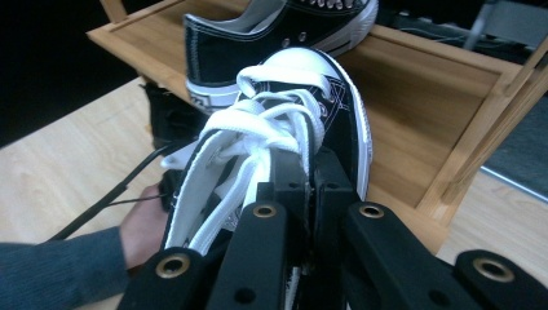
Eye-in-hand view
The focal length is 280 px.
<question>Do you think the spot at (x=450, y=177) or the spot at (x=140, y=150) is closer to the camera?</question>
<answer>The spot at (x=450, y=177)</answer>
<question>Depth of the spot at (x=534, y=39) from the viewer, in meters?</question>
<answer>1.308 m</answer>
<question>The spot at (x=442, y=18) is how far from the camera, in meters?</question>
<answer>1.761 m</answer>
